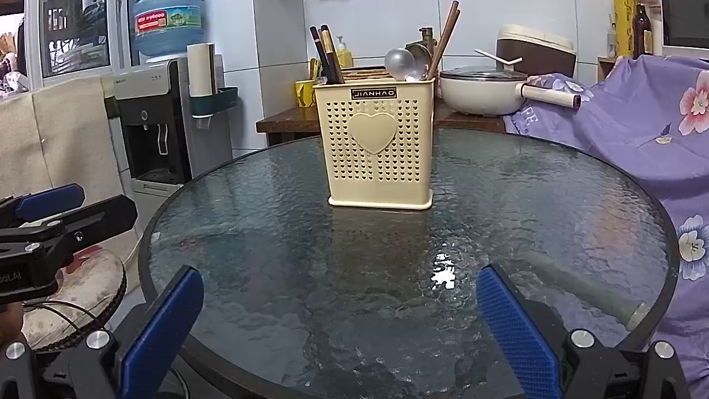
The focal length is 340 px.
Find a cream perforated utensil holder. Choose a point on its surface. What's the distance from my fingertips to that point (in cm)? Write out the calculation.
Where the fingertips would meet: at (341, 264), depth ≈ 12.9 cm
Cream perforated utensil holder: at (373, 124), depth ≈ 39.8 cm
Forward = object depth − fingertip depth = 39.8 − 12.9 = 26.9 cm
Right of the fingertips ≈ 4.0 cm
Down from the fingertips ≈ -9.0 cm
Total distance = √(forward² + right² + down²) = √(26.9² + 4.0² + (-9.0)²) = 28.6 cm
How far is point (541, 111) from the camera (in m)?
0.82
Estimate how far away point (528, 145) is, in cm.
65.0
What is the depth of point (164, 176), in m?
1.12
